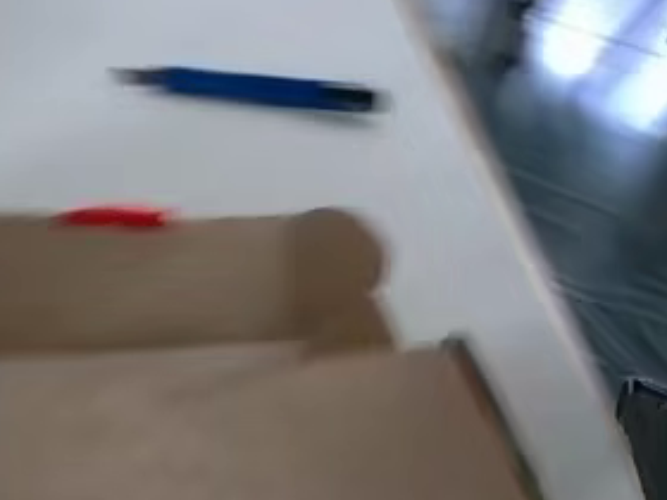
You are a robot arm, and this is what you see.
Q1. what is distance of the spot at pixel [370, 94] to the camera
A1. 49.6 cm

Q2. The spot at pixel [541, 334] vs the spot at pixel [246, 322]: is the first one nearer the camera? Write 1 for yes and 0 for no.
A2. 0

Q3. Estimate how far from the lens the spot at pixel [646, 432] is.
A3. 9.9 cm

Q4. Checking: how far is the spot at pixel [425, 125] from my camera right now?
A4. 48.8 cm

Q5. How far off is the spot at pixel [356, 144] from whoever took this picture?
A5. 47.0 cm

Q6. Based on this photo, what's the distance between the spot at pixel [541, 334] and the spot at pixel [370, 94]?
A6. 17.9 cm

